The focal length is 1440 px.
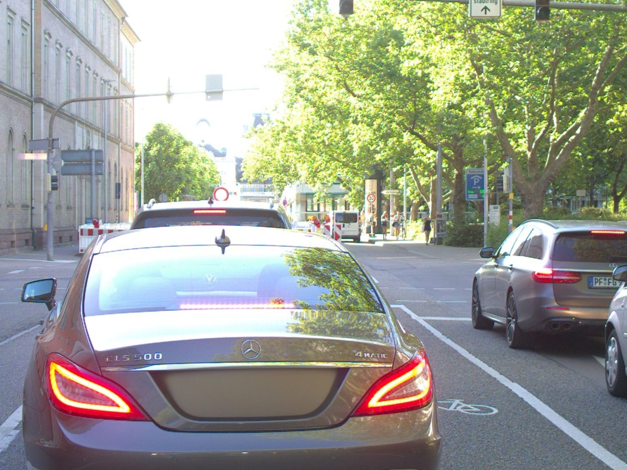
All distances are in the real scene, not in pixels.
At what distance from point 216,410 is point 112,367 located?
0.45m

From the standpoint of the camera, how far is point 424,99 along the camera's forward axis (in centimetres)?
6591

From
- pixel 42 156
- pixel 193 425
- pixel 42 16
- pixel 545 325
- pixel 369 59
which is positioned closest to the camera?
pixel 193 425

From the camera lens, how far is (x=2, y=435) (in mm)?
9829

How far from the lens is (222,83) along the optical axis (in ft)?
157

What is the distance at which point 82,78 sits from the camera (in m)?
65.6

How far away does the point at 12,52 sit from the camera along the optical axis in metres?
49.7

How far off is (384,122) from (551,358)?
182ft

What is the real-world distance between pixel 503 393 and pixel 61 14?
49.2 m

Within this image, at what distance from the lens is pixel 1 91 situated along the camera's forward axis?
4437 centimetres

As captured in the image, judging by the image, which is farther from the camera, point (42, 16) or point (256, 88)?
point (42, 16)

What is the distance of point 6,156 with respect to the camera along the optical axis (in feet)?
162

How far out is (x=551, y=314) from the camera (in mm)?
15434

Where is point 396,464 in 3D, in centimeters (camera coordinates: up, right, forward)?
(-91, 33, 574)

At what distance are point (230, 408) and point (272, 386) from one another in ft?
0.61

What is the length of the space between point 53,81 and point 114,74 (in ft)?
69.5

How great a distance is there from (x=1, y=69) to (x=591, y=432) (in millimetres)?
36655

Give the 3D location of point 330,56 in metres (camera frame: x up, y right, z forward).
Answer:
(9.62, 0.92, 77.89)

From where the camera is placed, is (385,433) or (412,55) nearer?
(385,433)

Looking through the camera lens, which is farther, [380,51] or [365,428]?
[380,51]

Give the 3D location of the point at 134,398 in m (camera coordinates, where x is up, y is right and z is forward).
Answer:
(-0.64, -0.70, 5.64)

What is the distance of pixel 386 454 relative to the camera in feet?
18.9

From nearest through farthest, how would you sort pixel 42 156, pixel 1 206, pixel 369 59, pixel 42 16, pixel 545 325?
1. pixel 545 325
2. pixel 1 206
3. pixel 42 156
4. pixel 42 16
5. pixel 369 59
